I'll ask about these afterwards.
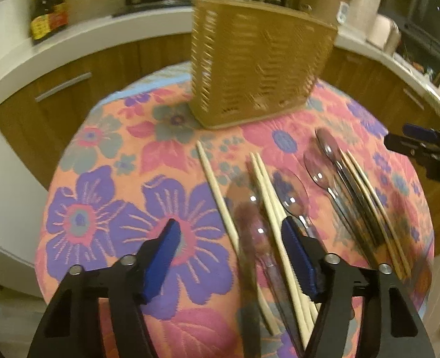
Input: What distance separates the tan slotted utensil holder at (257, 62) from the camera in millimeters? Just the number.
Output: 169
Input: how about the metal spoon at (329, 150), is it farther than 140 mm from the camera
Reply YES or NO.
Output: YES.
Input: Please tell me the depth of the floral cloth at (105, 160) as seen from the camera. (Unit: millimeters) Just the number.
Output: 187
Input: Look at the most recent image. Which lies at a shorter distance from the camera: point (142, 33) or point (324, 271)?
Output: point (324, 271)
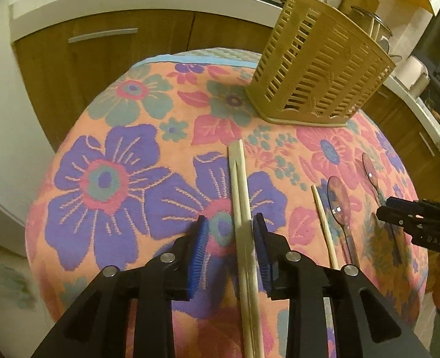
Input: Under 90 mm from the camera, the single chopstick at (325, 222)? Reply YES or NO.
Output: NO.
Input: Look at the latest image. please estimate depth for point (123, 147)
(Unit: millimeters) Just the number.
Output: 145
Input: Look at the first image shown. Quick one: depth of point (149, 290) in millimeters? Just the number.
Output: 67
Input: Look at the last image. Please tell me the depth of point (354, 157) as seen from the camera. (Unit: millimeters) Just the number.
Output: 230
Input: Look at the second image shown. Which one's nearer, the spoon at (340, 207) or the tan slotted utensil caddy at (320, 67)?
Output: tan slotted utensil caddy
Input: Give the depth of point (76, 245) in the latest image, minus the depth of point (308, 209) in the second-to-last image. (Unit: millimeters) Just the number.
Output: -81
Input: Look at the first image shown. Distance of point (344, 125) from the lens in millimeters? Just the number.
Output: 273
